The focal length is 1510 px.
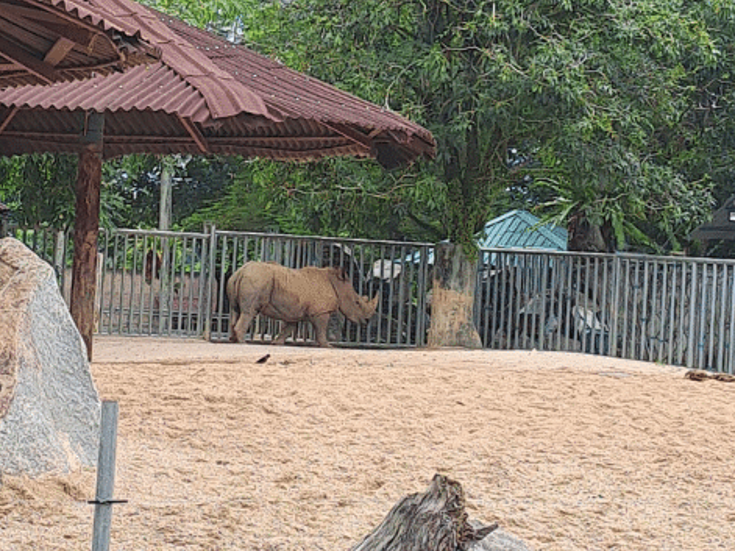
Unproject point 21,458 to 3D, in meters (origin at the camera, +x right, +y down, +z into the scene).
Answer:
(-1.60, 0.84, 6.91)

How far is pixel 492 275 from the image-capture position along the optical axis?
21754 millimetres

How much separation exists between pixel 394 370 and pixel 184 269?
7.72 m

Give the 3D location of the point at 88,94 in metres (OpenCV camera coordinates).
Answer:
(-2.44, -1.58, 13.01)

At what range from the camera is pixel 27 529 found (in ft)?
20.4

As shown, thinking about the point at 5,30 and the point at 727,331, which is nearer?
the point at 5,30

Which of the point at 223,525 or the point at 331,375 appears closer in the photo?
the point at 223,525

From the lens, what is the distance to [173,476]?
7768mm

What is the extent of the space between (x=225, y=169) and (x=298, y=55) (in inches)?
541

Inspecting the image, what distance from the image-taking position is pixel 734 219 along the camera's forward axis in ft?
79.1

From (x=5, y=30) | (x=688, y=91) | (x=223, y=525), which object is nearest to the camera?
(x=223, y=525)

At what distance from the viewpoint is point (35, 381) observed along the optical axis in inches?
282

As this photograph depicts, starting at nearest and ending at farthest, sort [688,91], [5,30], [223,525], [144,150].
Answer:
[223,525], [5,30], [144,150], [688,91]

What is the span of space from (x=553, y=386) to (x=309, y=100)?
3.28m

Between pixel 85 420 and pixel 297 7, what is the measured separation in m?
14.5

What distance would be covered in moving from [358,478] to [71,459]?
1.77 metres

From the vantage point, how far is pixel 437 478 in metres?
2.55

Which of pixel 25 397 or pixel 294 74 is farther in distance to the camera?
pixel 294 74

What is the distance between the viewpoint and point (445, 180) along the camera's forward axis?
67.7 feet

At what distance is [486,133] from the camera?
800 inches

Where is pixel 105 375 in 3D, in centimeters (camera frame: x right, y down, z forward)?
(-213, 81, 1217)

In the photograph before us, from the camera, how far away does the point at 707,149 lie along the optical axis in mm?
26897

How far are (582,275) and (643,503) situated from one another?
12821 mm
